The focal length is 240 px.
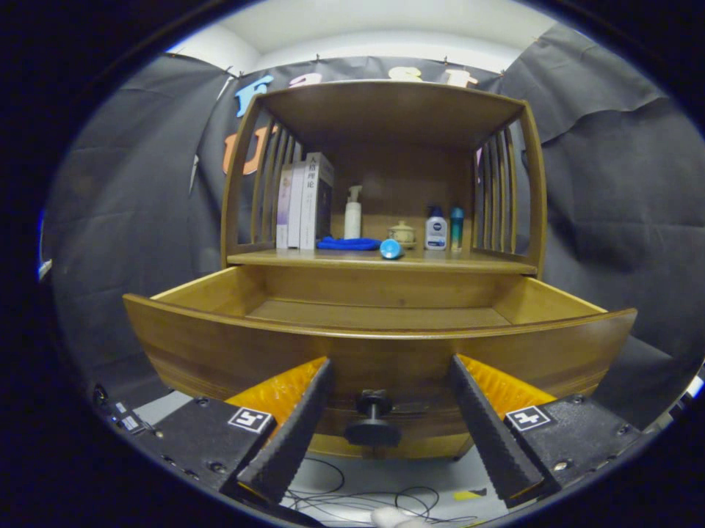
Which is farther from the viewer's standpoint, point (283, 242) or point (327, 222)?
point (327, 222)

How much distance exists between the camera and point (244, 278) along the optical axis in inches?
15.77

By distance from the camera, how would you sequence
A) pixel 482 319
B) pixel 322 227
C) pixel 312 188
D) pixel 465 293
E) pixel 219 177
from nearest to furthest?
pixel 482 319 → pixel 465 293 → pixel 312 188 → pixel 322 227 → pixel 219 177

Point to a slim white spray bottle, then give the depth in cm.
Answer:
[353,213], 63.4 cm

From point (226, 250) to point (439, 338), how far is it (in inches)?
14.61

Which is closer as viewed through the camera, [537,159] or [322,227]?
[537,159]

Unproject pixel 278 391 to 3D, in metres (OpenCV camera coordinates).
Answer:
(-0.041, 0.073, 0.100)

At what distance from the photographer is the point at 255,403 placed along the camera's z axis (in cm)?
8.5

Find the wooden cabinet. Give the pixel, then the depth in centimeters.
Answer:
(386, 116), 45.0 centimeters

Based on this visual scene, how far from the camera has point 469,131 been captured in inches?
17.90

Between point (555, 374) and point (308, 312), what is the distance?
1.307 ft

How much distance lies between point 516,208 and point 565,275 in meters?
0.57

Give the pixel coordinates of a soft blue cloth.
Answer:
(347, 243)

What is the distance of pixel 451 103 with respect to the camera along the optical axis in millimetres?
343

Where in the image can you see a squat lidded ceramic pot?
(401, 233)

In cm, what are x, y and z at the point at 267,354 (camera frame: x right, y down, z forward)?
(-6.2, 7.1, 14.7)

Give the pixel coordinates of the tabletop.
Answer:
[445,262]

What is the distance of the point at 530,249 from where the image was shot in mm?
318

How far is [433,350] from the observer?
0.13 metres

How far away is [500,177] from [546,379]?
0.48 m

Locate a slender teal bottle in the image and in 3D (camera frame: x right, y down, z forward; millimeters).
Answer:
(457, 227), at (297, -123, 627)

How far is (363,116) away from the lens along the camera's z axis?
0.46 m

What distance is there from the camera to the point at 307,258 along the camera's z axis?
1.217 ft
